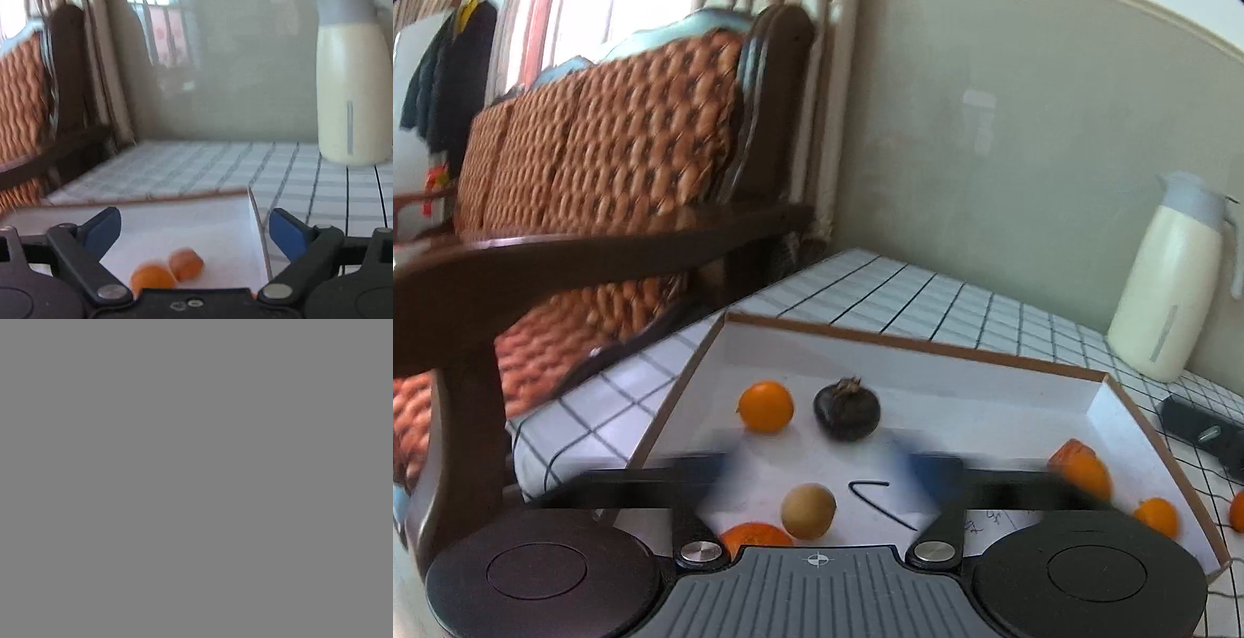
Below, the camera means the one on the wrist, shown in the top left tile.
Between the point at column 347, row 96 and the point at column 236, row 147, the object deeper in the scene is the point at column 236, row 147.
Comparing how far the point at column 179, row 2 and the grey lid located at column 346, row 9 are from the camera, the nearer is the grey lid located at column 346, row 9.
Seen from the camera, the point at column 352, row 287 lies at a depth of 0.055 m.
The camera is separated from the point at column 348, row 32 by 0.328 m.
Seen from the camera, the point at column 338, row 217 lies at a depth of 0.293 m.
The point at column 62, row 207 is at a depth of 0.336 m.
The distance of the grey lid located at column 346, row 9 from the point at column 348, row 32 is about 0.035 m.
